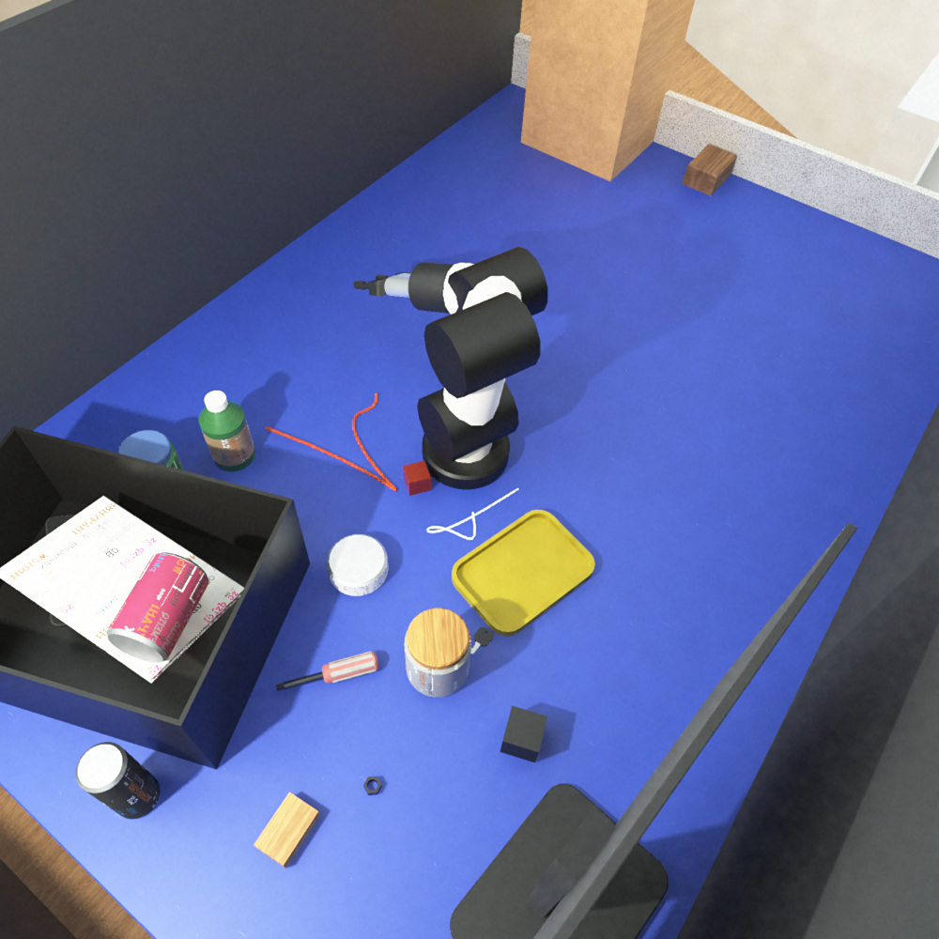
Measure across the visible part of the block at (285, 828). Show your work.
True size ≈ 4.5 cm
Endpoints: (271, 819), (303, 841)
Size in the image = √((303 - 271)² + (841 - 819)²) = 39 px
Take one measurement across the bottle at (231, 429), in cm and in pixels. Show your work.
True size ≈ 6.3 cm
Endpoints: (205, 438), (247, 424)
Size in the image = √((247 - 205)² + (438 - 424)²) = 44 px
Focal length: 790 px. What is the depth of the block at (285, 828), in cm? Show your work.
Depth = focal length × true size / size in the image = 790 × 4.5 / 39 = 91.2 cm
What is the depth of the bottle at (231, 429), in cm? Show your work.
Depth = focal length × true size / size in the image = 790 × 6.3 / 44 = 113.1 cm
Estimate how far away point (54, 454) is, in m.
1.077
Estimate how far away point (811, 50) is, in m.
2.957
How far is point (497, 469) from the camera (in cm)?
121.3
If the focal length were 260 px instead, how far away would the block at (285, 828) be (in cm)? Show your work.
Depth = focal length × true size / size in the image = 260 × 4.5 / 39 = 30.0 cm
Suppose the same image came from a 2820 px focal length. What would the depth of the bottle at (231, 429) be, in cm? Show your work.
Depth = focal length × true size / size in the image = 2820 × 6.3 / 44 = 403.8 cm
